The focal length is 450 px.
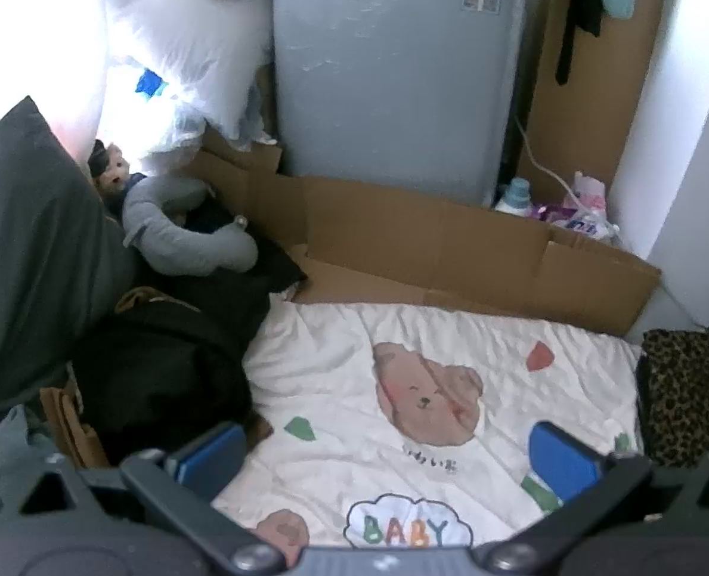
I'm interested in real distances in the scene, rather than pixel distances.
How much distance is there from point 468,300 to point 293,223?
0.415 m

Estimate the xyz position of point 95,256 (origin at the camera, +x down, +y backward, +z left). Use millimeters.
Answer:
(-63, -674, 452)

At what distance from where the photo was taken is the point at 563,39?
74.4 centimetres

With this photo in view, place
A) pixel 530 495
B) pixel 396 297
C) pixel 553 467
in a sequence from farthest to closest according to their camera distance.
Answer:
1. pixel 396 297
2. pixel 530 495
3. pixel 553 467

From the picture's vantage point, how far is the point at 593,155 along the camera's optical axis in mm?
897

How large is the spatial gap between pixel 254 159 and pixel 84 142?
0.346 metres

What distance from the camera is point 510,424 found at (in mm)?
677

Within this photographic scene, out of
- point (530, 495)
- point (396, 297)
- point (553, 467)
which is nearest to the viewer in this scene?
point (553, 467)

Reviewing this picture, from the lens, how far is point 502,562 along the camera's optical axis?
2.11 inches

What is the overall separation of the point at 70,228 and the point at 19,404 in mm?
295

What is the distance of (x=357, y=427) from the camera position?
67.5 centimetres

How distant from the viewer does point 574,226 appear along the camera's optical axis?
0.773 m

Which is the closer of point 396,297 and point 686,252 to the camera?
point 686,252

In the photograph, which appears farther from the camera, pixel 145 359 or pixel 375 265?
pixel 375 265

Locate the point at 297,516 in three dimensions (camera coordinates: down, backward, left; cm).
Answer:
(32.1, -56.4, 8.6)

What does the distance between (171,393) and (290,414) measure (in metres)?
0.214

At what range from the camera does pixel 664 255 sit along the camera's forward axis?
672mm

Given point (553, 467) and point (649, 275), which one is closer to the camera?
point (553, 467)

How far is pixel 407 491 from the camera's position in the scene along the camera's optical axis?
59.4 cm

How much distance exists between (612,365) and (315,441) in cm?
56.8

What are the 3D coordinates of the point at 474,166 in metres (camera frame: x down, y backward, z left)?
(-0.232, -0.791, -0.222)

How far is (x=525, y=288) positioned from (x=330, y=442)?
47.9 centimetres

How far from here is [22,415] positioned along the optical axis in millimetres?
469
